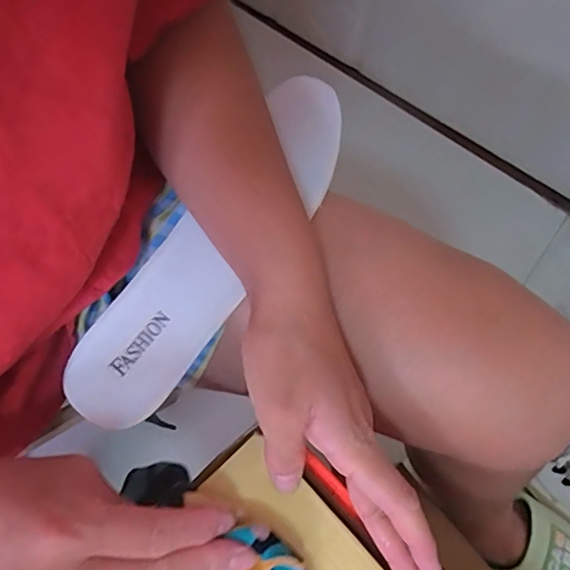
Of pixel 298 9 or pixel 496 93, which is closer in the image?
pixel 496 93

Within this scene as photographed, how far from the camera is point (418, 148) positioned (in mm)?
975

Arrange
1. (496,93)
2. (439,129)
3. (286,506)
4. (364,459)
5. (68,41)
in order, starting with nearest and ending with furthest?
(68,41) < (364,459) < (286,506) < (496,93) < (439,129)

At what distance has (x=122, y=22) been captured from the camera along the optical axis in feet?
0.680

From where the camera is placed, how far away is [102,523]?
0.225 meters

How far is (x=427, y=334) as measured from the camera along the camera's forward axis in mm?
283

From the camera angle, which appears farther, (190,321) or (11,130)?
(190,321)

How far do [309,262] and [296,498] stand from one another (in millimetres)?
127

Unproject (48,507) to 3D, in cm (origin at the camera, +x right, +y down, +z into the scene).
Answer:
(-9.7, 9.2, 22.3)

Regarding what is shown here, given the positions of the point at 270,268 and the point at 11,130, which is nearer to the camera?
the point at 11,130

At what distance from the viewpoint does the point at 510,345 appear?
0.280m

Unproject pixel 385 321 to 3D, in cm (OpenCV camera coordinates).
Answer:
(5.4, 2.0, 29.2)

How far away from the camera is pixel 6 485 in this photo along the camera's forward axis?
236 millimetres

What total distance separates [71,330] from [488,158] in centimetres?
80.5

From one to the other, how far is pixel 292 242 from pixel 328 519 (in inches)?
5.77

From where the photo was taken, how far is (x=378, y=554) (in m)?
0.276

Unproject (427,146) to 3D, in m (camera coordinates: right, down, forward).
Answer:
(0.257, -0.251, 0.976)

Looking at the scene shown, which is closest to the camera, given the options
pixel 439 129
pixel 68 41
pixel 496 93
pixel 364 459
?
pixel 68 41

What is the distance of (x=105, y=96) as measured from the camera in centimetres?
21.8

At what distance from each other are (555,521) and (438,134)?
63.0 centimetres

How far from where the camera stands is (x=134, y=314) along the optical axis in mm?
318

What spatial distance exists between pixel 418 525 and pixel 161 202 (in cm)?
24.0

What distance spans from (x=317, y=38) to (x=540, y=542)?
88.4 centimetres
